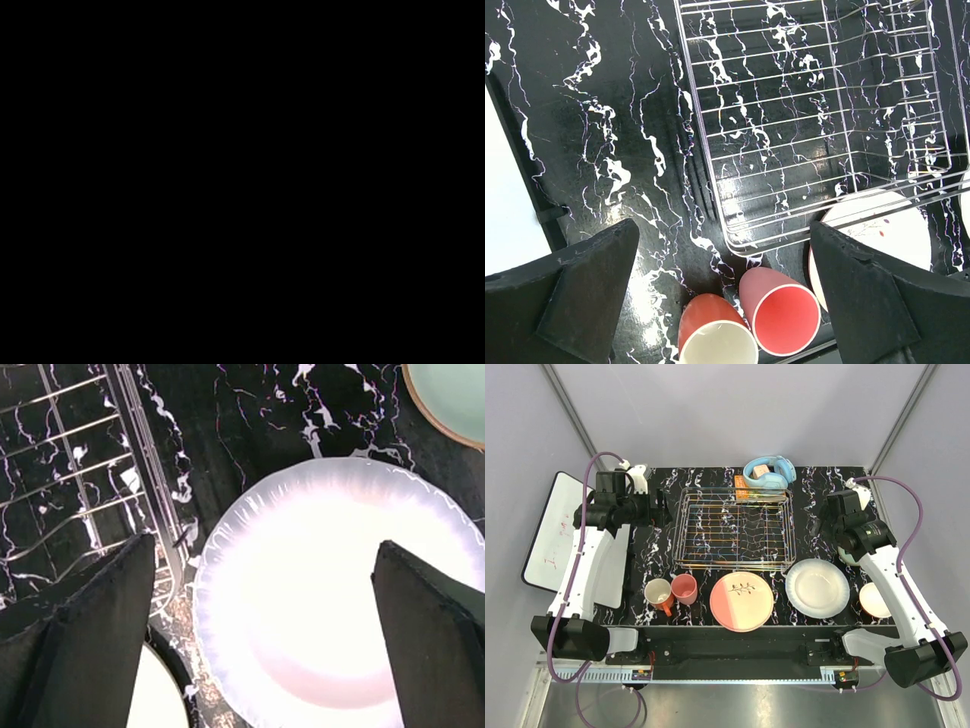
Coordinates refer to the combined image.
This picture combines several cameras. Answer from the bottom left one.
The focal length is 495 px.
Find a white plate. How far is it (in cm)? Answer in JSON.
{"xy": [324, 608], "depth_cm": 36.7}
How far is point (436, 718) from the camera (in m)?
0.095
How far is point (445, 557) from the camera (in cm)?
33.0
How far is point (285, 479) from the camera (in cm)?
33.3
